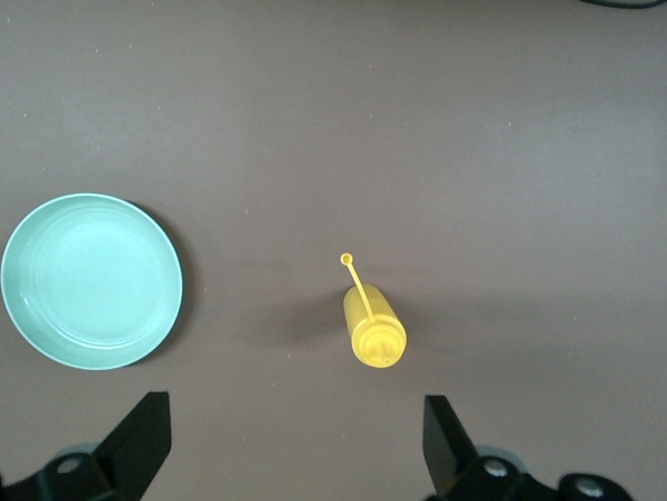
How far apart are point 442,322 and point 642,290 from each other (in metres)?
0.24

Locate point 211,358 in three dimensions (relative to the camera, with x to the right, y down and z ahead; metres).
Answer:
(-0.145, 0.128, 0.512)

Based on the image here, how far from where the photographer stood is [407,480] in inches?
21.20

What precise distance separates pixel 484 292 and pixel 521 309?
5.0 centimetres

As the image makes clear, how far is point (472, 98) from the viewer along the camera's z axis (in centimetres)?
48.7

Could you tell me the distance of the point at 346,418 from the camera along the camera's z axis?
0.53 meters

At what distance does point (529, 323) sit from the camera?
51.8 cm

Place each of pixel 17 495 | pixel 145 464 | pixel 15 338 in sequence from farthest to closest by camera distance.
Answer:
pixel 15 338 > pixel 145 464 > pixel 17 495

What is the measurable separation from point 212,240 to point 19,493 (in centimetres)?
40.5

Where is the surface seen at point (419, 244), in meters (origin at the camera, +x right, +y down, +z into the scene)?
(0.100, -0.007, 0.504)

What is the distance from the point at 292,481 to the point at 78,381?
0.935ft

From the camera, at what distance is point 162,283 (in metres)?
0.49

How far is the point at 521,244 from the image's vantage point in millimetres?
508

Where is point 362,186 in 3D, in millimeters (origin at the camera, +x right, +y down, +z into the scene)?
(33, -73, 494)

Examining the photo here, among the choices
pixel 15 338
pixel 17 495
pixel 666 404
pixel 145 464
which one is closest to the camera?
pixel 17 495

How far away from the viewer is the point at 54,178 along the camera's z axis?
48.2 centimetres

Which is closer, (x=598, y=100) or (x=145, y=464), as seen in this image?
(x=145, y=464)

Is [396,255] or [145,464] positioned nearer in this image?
[145,464]

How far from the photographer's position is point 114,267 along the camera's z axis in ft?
1.61

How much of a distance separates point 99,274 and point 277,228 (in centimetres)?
21.1

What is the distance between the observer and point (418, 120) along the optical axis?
1.600ft

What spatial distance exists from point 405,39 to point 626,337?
44.0cm
